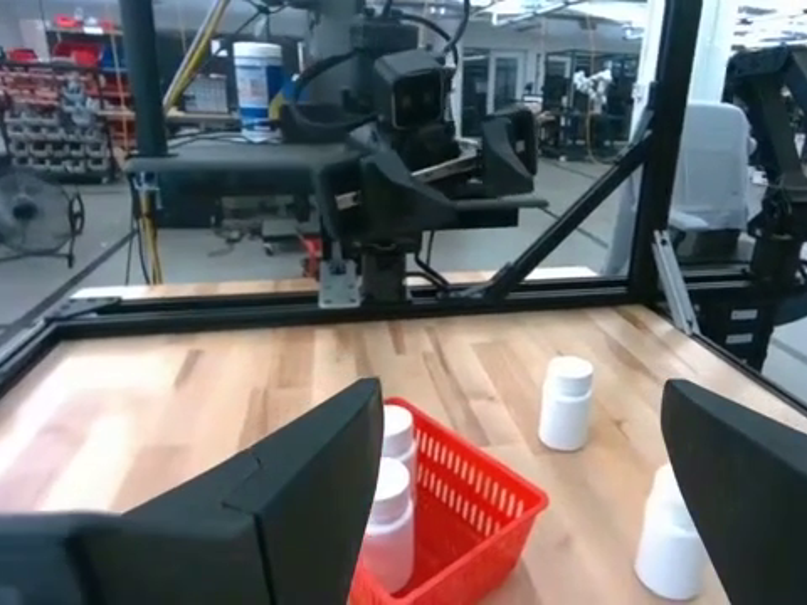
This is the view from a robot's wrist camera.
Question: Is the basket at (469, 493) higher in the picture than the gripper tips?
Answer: No.

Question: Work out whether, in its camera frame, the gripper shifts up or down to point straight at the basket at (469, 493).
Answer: It's down.

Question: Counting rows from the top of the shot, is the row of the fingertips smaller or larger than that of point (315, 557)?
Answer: The row number is smaller for the fingertips.

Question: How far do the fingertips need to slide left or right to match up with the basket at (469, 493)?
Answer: 1.5 cm to the left.

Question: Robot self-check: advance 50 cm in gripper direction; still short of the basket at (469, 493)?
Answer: no

